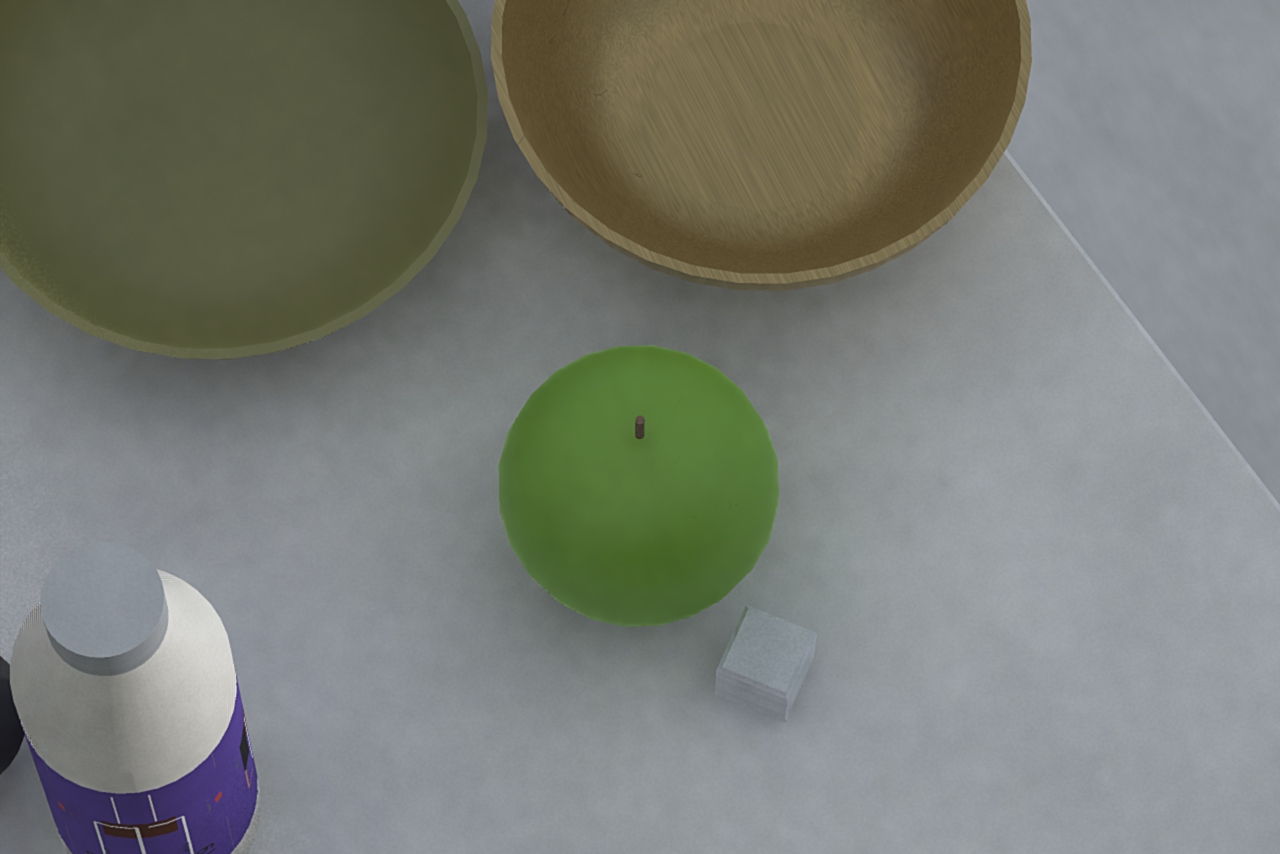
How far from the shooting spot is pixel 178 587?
115.9 centimetres

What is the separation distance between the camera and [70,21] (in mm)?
1339

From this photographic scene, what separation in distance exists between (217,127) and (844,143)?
18.2 centimetres

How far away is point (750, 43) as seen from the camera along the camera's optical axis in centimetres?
135.1

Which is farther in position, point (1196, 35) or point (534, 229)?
point (1196, 35)

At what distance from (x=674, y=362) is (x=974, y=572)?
0.365 ft

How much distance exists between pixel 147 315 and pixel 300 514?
72mm

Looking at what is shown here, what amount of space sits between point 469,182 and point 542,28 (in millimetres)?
58

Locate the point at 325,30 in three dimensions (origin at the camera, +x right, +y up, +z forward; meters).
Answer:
(-0.092, 0.116, 1.347)

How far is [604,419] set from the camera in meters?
1.232

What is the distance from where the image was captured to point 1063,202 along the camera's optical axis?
194.2 cm

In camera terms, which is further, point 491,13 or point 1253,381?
point 1253,381

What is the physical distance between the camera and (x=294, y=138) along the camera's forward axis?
133.8cm

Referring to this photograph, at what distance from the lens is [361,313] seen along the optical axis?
128.1 cm

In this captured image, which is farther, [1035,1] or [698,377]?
[1035,1]

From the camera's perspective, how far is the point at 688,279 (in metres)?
1.278

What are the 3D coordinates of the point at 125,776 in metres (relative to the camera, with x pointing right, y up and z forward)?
(-0.128, -0.087, 1.153)
